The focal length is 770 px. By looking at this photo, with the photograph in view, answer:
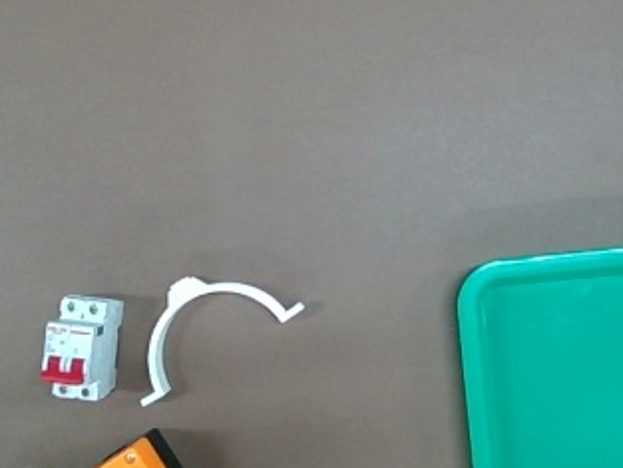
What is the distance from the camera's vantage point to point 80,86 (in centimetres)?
64.6

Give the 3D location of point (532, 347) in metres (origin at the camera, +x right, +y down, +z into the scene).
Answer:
(0.179, 0.092, 0.610)

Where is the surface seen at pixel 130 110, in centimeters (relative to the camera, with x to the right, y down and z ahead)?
(-14.6, -10.0, 64.2)

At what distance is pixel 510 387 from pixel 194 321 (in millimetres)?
263

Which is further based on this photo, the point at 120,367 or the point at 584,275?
the point at 120,367

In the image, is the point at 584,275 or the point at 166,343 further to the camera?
the point at 166,343

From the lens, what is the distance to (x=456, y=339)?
619mm

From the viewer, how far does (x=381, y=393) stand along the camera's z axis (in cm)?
62.5

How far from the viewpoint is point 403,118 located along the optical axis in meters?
0.621

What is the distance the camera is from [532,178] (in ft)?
2.007

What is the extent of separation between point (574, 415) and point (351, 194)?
0.254 m

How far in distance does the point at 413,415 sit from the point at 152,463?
0.207 metres

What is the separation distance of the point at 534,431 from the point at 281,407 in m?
0.206

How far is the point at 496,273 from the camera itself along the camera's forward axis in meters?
0.597

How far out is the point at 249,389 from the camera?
0.635 metres

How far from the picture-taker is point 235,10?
63.3 centimetres

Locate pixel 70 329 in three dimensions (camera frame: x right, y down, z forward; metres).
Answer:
(-0.178, 0.071, 0.588)

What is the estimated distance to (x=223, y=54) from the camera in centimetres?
63.4

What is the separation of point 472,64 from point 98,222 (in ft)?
1.084

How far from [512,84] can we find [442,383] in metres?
0.248
